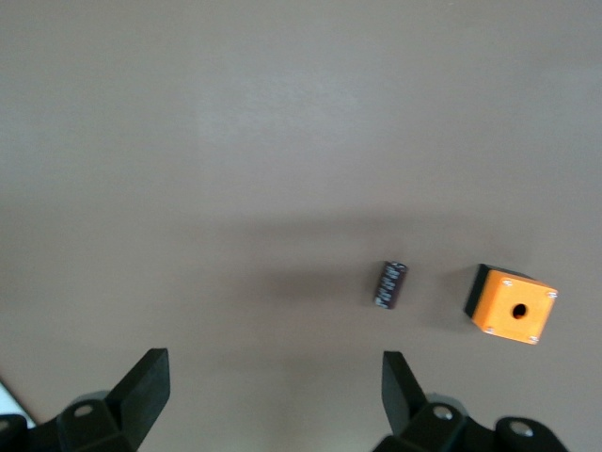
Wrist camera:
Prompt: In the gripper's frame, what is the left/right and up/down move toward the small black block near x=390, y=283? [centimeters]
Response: It's 13 cm right and 5 cm down in the gripper's frame.

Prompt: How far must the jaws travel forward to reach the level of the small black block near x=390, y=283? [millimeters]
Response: The small black block near x=390, y=283: 320 mm.

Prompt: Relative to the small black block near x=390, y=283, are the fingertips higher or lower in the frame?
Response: The fingertips are lower in the frame.

